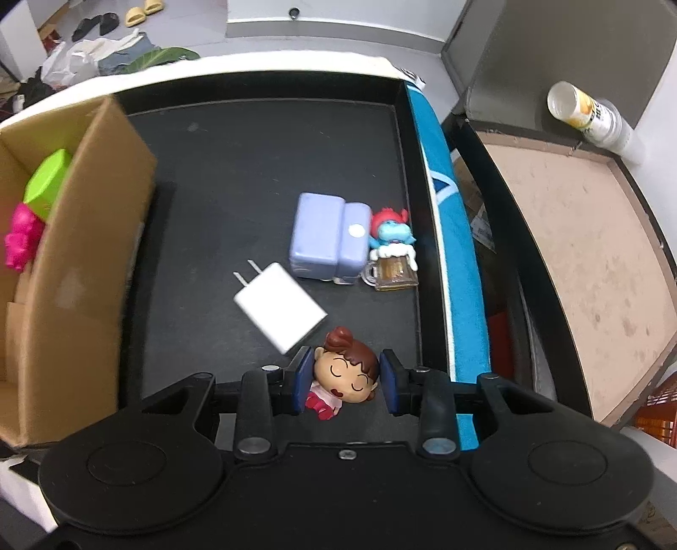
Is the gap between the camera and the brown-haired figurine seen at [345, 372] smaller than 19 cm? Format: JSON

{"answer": true}

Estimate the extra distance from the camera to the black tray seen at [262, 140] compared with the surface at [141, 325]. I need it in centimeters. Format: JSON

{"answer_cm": 5.4}

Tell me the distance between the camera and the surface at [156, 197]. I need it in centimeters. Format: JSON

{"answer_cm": 21.8}

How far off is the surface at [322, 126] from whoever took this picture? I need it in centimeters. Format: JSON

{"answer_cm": 25.5}

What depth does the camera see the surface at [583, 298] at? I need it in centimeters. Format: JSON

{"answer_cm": 27.7}

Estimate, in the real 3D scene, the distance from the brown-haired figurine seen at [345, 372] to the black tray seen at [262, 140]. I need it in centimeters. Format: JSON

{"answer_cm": 20.7}

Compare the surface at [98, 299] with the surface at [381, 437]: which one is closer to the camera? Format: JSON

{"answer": "surface at [98, 299]"}

